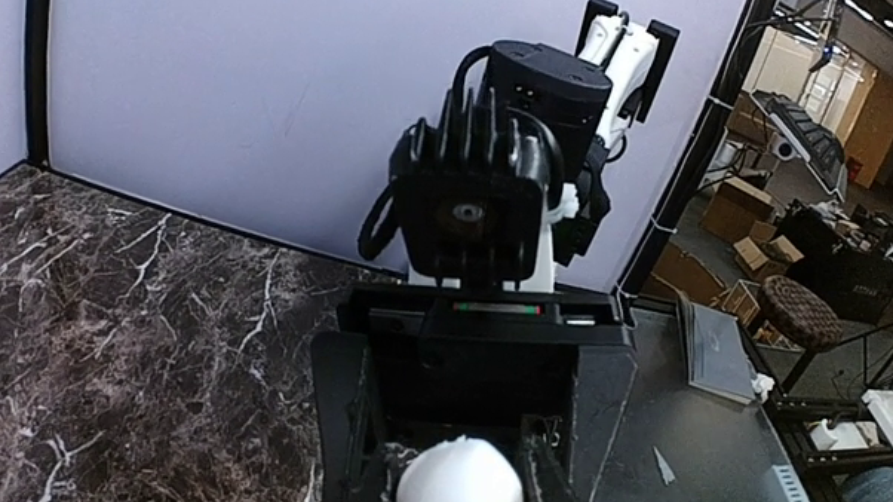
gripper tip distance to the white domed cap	2.4 cm
